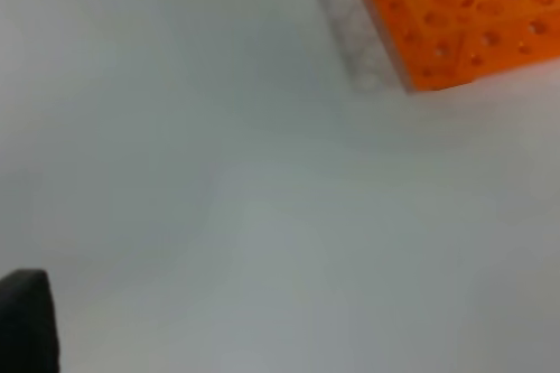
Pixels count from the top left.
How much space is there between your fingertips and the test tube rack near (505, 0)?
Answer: The separation between the fingertips and the test tube rack near (505, 0) measures 0.331 meters.
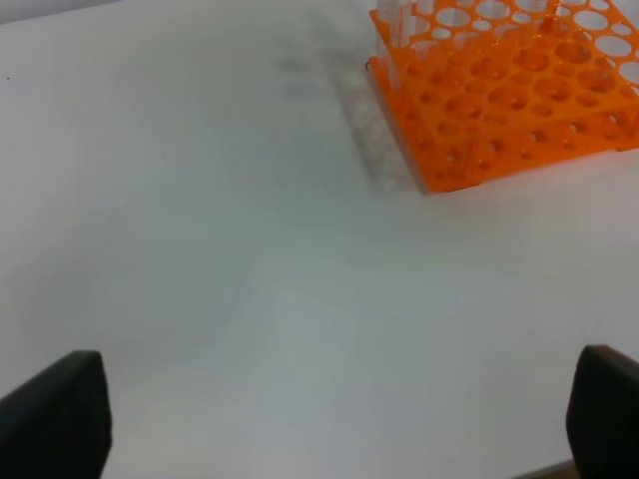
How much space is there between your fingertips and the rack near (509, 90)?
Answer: The separation between the fingertips and the rack near (509, 90) measures 0.352 meters.
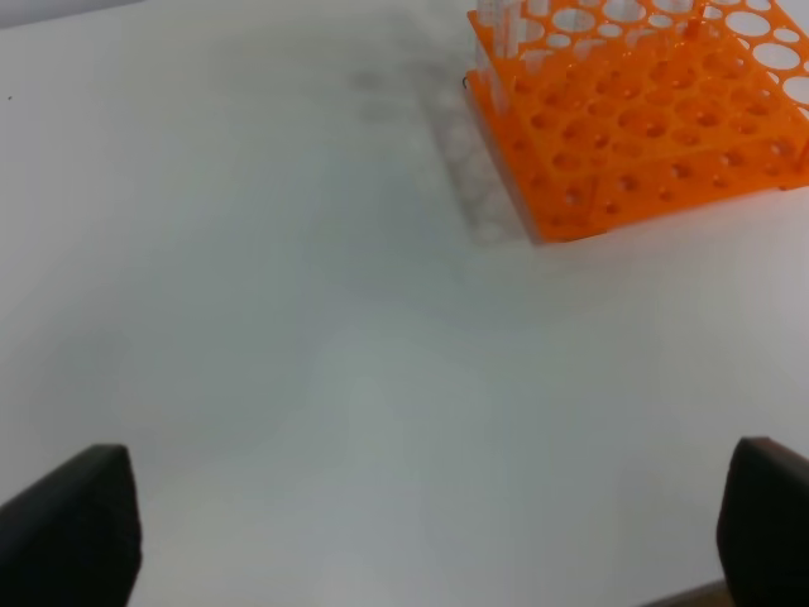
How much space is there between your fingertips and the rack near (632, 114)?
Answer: The separation between the fingertips and the rack near (632, 114) measures 0.350 meters.
